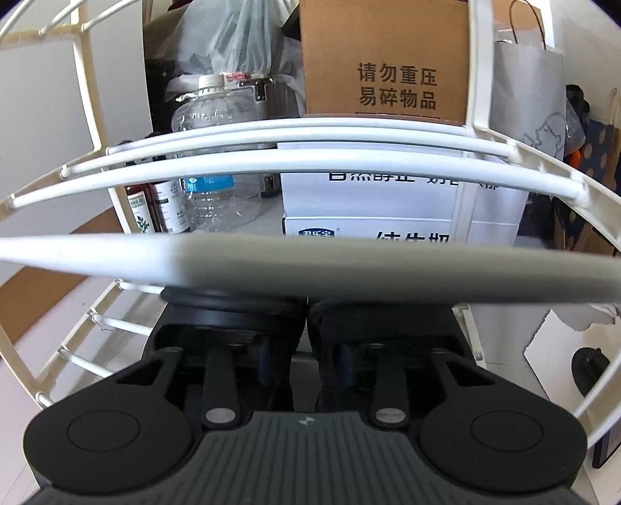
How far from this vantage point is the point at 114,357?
0.269m

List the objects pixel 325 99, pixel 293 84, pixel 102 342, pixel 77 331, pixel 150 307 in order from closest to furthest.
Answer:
1. pixel 77 331
2. pixel 102 342
3. pixel 150 307
4. pixel 325 99
5. pixel 293 84

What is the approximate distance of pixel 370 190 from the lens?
0.275 m

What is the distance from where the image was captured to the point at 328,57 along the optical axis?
352 millimetres

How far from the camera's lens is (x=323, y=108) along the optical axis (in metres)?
0.398

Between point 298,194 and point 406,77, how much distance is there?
278 millimetres

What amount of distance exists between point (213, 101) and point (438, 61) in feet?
1.328

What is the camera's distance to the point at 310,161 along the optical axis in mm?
105

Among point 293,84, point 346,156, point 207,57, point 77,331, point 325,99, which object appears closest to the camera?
point 346,156

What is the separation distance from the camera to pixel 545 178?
8.8 centimetres

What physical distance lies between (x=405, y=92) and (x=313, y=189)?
257 millimetres

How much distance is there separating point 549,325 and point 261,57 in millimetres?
690

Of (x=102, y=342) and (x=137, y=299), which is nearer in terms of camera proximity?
(x=102, y=342)

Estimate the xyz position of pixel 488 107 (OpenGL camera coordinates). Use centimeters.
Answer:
(15.1, 13.0, -18.1)

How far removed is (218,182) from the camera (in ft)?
1.570

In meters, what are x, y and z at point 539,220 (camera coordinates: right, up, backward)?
(0.443, 0.081, -0.415)

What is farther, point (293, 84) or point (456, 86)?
point (293, 84)

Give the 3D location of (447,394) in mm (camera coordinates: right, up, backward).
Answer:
(36, -34, -63)

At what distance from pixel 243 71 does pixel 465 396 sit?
660 millimetres

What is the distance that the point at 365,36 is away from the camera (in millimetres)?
322

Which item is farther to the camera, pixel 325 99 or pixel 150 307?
pixel 325 99

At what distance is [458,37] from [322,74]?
0.765ft

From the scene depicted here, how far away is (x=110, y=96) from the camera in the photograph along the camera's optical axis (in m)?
0.352
